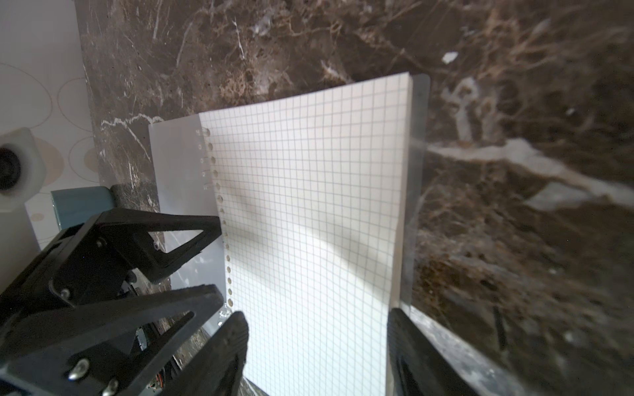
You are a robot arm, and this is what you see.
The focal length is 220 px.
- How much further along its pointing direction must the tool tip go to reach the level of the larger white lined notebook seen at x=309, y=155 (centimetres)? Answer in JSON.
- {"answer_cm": 5.6}
